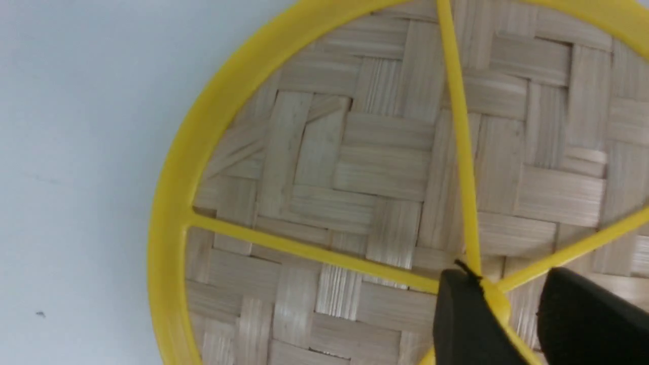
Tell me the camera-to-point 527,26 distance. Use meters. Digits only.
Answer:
0.156
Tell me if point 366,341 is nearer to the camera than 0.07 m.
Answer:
No.
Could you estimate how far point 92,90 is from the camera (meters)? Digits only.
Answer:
0.184
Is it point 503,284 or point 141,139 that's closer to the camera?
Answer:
point 503,284
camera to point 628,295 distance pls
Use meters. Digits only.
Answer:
0.156
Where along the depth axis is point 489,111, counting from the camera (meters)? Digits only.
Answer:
0.154
